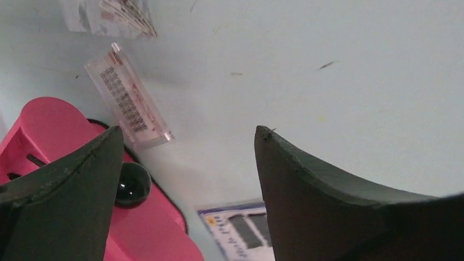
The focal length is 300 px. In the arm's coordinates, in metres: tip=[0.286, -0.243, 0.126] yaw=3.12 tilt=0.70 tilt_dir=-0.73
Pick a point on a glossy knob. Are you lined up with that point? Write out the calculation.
Glossy knob: pixel (134, 187)
Going straight down, the gripper lands at: (265, 65)
Gap right in the picture ≈ -0.040 m
Gap up in the picture ≈ -0.055 m
Picture right, in the arm's axes = (cos(yaw), sin(yaw)) = (cos(3.12), sin(3.12)) = (-1.000, 0.022)
Picture up, in the arm's axes = (-sin(yaw), cos(yaw)) = (-0.022, -1.000)
Move = gap right * picture right + gap up * picture up = -0.040 * (-1.000, 0.022) + (-0.055) * (-0.022, -1.000) = (0.041, 0.054) m
New position = tip + move = (0.286, -0.243) + (0.041, 0.054) = (0.327, -0.189) m
Distance to move = sqrt(0.041^2 + 0.054^2) = 0.068 m
Lined up (within 0.02 m)? 0.068 >= 0.02, so no
